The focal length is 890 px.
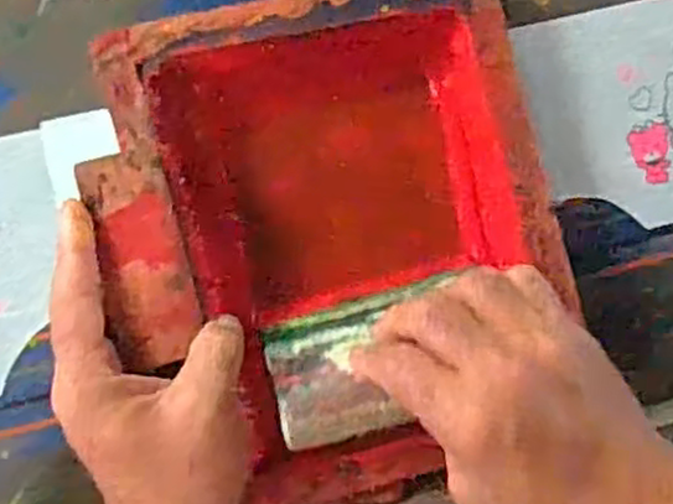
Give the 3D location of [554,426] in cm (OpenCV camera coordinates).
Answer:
(9.2, 7.3, 36.9)

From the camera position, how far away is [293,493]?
484 mm

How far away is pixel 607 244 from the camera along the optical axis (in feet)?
1.72

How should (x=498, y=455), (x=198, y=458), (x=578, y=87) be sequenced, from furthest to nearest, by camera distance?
(x=578, y=87) > (x=198, y=458) > (x=498, y=455)

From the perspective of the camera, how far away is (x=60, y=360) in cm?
41.7

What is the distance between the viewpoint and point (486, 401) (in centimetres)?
36.7

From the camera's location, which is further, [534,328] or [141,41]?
[141,41]

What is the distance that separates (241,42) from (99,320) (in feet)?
0.54

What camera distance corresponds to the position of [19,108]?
49.8cm

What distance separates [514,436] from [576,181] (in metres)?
0.21

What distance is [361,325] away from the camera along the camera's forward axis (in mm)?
469

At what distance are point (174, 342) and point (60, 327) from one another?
0.05 metres

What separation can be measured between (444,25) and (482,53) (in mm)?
26

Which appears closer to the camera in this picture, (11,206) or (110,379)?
(110,379)

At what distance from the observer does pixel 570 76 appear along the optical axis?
522mm

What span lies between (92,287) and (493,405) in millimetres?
196

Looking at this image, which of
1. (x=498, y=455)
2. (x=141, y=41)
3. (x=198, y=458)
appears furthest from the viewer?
(x=141, y=41)

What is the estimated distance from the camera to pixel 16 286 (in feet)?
1.61

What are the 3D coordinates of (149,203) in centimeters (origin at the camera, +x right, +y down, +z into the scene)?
(-9.3, -2.4, 44.7)

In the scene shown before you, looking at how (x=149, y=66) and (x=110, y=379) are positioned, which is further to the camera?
(x=149, y=66)

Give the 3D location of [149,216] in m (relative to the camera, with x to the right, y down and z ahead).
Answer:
(-0.093, -0.018, 0.448)

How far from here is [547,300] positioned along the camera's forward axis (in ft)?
1.35

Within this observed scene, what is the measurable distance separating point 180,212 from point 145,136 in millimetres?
43
